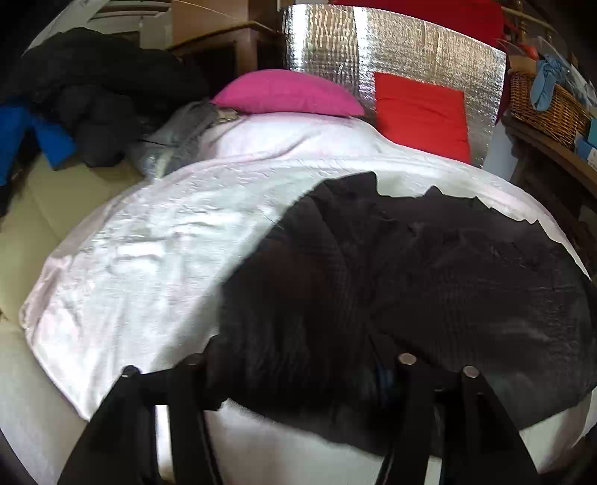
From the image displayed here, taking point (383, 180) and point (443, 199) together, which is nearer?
point (443, 199)

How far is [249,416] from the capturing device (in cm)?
12.7

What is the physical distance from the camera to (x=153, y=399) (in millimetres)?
61

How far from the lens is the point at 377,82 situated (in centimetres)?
69.7

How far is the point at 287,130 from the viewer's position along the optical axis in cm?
53.2

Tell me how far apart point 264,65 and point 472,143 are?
99.4cm

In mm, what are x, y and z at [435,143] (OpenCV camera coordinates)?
(492, -402, 635)

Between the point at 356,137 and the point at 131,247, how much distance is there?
54.9 centimetres

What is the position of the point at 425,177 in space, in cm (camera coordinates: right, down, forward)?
(28.3, -17.5, 42.8)

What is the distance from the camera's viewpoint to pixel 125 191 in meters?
0.426

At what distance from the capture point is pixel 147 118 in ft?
1.371

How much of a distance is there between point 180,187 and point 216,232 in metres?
0.220

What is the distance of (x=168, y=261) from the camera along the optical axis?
259 mm

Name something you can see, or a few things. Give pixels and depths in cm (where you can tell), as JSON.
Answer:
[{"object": "black garment", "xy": [410, 284]}, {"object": "pink pillow", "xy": [287, 93], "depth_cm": 48.1}, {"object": "red cushion", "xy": [422, 108], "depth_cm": 64.7}]

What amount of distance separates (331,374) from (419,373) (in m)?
0.045

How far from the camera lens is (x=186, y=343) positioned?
17.6 centimetres

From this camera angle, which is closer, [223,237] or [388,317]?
[388,317]
